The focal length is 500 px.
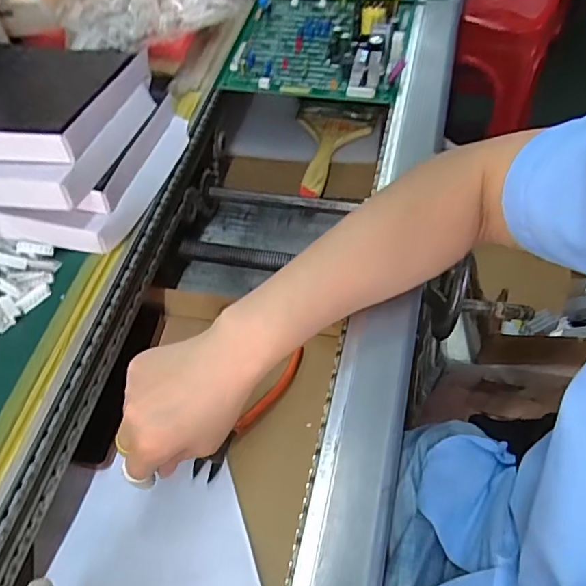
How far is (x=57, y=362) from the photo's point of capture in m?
0.35

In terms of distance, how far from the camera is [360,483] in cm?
28.8

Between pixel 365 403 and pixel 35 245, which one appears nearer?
pixel 365 403

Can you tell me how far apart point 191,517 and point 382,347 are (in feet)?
0.69

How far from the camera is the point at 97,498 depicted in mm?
395

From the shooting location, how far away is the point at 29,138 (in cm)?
37.6

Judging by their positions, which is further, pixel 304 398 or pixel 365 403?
pixel 304 398

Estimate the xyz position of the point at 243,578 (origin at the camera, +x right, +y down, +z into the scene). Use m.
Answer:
(-0.038, 0.220, 0.354)

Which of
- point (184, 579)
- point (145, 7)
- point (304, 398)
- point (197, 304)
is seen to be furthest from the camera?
point (145, 7)

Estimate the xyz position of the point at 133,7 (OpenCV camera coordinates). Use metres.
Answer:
(-0.166, -0.288, 0.560)

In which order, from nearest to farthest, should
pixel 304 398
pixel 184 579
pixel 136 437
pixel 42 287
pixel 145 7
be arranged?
pixel 136 437 → pixel 184 579 → pixel 42 287 → pixel 304 398 → pixel 145 7

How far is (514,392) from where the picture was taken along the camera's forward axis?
664 mm

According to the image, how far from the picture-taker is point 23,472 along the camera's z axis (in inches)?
12.31

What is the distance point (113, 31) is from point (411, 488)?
0.55m

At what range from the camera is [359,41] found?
582mm

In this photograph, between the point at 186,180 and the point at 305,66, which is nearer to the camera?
the point at 186,180

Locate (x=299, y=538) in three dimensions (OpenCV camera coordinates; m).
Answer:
(0.004, 0.148, 0.282)

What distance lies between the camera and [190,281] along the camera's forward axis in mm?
552

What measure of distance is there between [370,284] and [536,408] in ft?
1.60

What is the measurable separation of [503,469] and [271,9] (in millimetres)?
582

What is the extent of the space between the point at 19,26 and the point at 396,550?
0.67 m

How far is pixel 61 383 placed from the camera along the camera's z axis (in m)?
0.35

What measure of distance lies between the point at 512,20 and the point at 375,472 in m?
1.26
